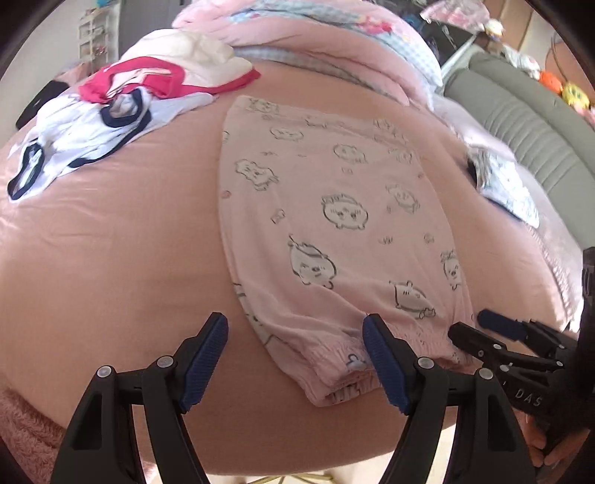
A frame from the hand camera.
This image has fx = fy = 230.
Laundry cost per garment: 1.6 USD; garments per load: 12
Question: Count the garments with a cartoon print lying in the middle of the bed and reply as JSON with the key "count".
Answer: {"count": 1}

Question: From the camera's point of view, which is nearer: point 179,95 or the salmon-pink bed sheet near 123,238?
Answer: the salmon-pink bed sheet near 123,238

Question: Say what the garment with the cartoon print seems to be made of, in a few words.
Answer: Soft fabric, probably cotton

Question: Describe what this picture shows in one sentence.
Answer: A pale pink garment with cartoon characters printed on it lies on a bed with a pinkish sheet, with other clothes and bedding behind it and black gripper fingers in the foreground.

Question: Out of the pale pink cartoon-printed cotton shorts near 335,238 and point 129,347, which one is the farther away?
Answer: the pale pink cartoon-printed cotton shorts near 335,238

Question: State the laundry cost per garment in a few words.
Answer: 1.6 USD

